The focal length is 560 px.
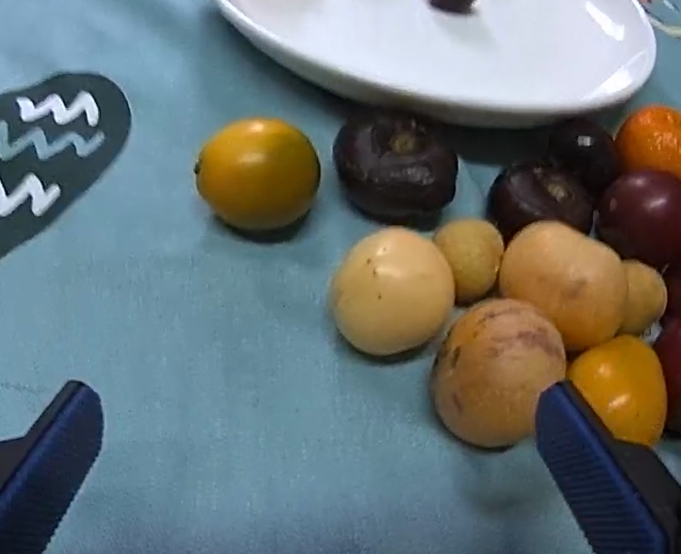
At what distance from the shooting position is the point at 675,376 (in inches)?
6.05

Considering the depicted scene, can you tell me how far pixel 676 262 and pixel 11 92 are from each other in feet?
0.987

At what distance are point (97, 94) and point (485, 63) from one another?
0.189 m

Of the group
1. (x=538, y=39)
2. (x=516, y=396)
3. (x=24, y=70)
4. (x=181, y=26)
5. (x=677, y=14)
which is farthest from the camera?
(x=677, y=14)

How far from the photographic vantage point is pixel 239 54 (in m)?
0.249

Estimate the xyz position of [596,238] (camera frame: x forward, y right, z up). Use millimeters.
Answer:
(209, 103, 14)

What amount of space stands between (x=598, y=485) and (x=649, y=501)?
0.54 inches

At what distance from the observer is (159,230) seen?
0.190 m

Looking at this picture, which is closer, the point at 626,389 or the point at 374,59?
the point at 626,389

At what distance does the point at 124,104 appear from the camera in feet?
0.734

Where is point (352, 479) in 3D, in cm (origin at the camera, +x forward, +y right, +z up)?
(15.1, 0.4, -5.7)

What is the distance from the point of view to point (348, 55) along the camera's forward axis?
249 millimetres

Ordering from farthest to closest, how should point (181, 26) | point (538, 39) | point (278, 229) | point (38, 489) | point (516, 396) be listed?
point (538, 39) > point (181, 26) > point (278, 229) > point (516, 396) > point (38, 489)

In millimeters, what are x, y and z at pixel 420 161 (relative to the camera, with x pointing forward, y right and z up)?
(196, 29, 41)

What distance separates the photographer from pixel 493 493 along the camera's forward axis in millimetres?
150

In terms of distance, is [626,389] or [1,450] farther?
[626,389]

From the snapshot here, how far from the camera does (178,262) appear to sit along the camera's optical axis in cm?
18.4

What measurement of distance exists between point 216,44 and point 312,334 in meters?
0.161

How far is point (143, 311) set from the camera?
173 mm

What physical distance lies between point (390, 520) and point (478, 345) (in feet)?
0.176

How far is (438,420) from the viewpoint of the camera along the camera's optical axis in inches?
6.41

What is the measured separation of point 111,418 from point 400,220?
0.121 meters

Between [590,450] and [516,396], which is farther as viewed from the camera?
[516,396]
